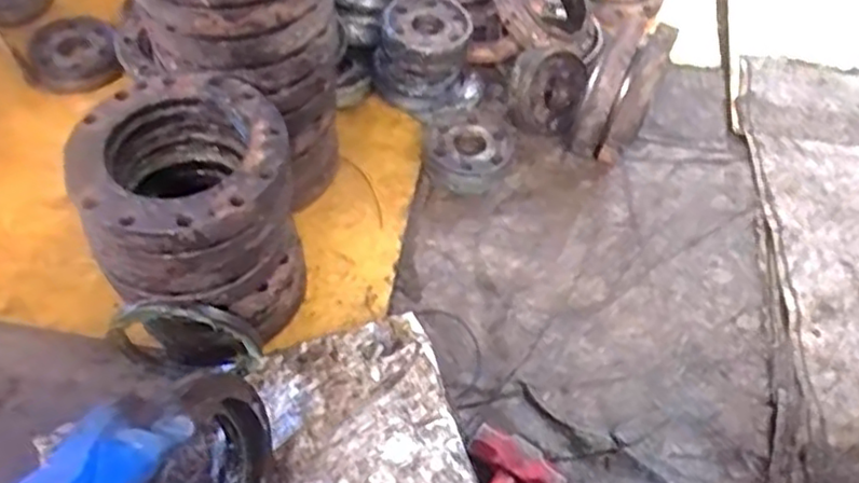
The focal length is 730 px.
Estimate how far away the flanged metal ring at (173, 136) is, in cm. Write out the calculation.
Endpoints: (63, 164), (288, 164)
Physical size ≈ 21.3 cm
Size in the image = 288 - 63 = 225 px
Distance = focal length × physical size / size in the image = 730 × 21.3 / 225 = 69.1 cm
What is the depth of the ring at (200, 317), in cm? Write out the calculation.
Endpoints: (110, 323), (261, 346)
Physical size ≈ 16.2 cm
Size in the image = √((261 - 110)² + (346 - 323)²) = 153 px
Distance = focal length × physical size / size in the image = 730 × 16.2 / 153 = 77.3 cm
